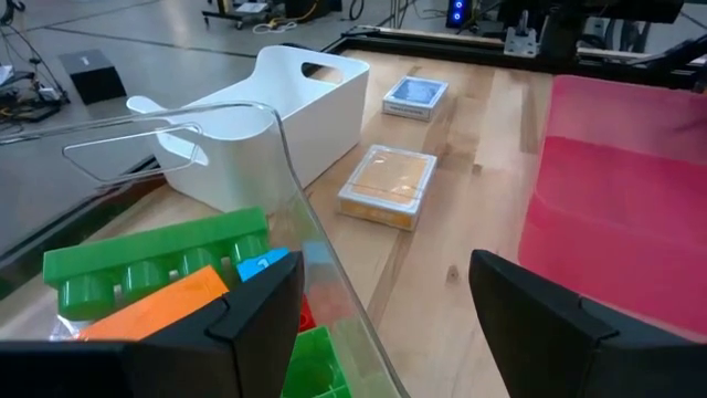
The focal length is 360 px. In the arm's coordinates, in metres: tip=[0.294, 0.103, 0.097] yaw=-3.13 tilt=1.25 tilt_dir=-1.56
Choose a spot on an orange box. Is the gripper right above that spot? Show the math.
Orange box: pixel (150, 314)
Going straight down, the gripper lands at: (380, 377)
Error right in the image ≈ -0.118 m
Error up in the image ≈ 0.034 m
Image right, in the arm's axes = (cos(yaw), sin(yaw)) = (cos(-3.13), sin(-3.13)) = (-1.000, -0.012)
Image up, in the arm's axes = (-sin(yaw), cos(yaw)) = (0.012, -1.000)
Move = error right * image right + error up * image up = -0.118 * (-1.000, -0.012) + 0.034 * (0.012, -1.000) = (0.118, -0.033) m
New position = tip + move = (0.294, 0.103) + (0.118, -0.033) = (0.412, 0.070) m
Distance to move = sqrt(0.118^2 + (-0.033)^2) = 0.123 m
Lined up (within 0.02 m)? 0.123 >= 0.02, so no
